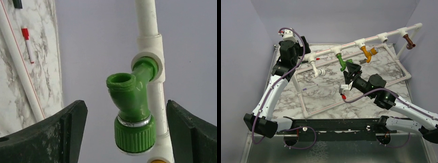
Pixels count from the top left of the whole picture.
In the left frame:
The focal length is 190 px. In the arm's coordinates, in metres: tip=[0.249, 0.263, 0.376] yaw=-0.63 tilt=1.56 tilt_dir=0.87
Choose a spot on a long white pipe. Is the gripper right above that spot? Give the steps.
Long white pipe: at (142, 3)
Where the gripper would land: (125, 104)
Error right in the image ≈ -0.007 m (as if seen from straight overhead; perspective puts the point's pixel right of the landing spot)
Error up in the image ≈ 0.129 m
Image right, in the arm's axes = (cos(yaw), sin(yaw)) = (cos(-0.63), sin(-0.63)) = (0.808, -0.589)
Image up, in the arm's axes = (-sin(yaw), cos(yaw)) = (0.589, 0.808)
Move = error right × image right + error up × image up = -0.007 × (0.808, -0.589) + 0.129 × (0.589, 0.808) = (0.070, 0.108) m
Target = tip + move = (0.249, 0.263) + (0.070, 0.108) = (0.319, 0.371) m
Distance to move = √(0.070² + 0.108²) = 0.129 m
Lined up (within 0.02 m)? 0.129 ≥ 0.02, so no
